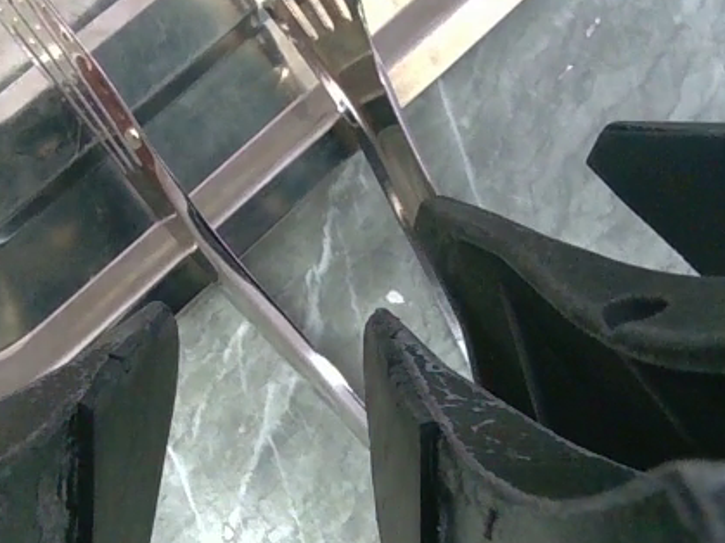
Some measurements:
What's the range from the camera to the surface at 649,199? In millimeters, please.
Around 187 mm.

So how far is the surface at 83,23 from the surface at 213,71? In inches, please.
Around 1.4 in.

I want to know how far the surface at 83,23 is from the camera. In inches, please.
Around 7.0 in.

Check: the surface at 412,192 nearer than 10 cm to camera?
No.

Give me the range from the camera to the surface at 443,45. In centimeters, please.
Around 20.2 cm.

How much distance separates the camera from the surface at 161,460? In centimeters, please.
Around 13.7 cm.

